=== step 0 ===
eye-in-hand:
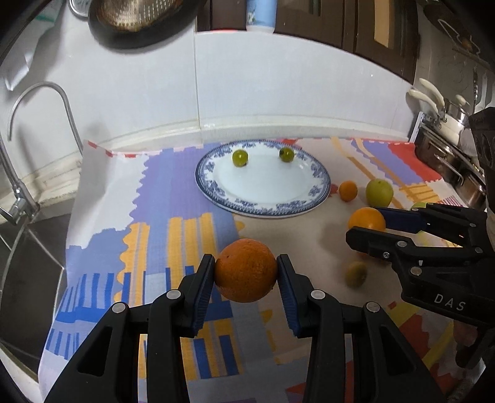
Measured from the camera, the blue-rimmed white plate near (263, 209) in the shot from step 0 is 23.5 centimeters away.
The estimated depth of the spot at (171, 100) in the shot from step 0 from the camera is 30.1 centimeters.
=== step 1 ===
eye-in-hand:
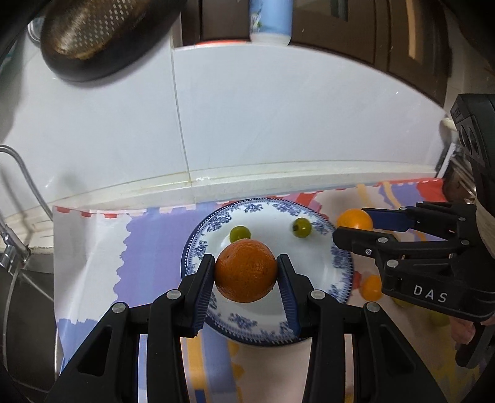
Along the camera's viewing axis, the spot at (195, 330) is 6.7 centimeters out.
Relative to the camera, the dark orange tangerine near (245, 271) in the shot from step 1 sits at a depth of 10.2 centimeters.
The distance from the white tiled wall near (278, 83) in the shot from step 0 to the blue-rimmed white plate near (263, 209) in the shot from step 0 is 27.5 centimeters.
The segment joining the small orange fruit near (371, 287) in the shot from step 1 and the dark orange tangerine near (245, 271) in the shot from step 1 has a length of 17.3 centimeters.
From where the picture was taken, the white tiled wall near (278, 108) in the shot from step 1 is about 23.4 centimeters away.
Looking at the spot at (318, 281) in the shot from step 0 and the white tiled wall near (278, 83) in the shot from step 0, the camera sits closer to the spot at (318, 281) in the shot from step 0.
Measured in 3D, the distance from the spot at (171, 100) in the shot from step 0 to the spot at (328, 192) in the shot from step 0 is 32.5 centimeters.
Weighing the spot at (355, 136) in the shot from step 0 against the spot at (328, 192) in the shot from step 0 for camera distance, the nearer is the spot at (328, 192) in the shot from step 0.
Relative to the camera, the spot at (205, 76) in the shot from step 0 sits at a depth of 28.4 centimeters.
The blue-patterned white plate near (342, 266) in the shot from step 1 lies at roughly 21.2 centimeters from the camera.
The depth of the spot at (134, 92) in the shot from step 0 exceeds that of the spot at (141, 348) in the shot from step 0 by 14.6 centimeters.
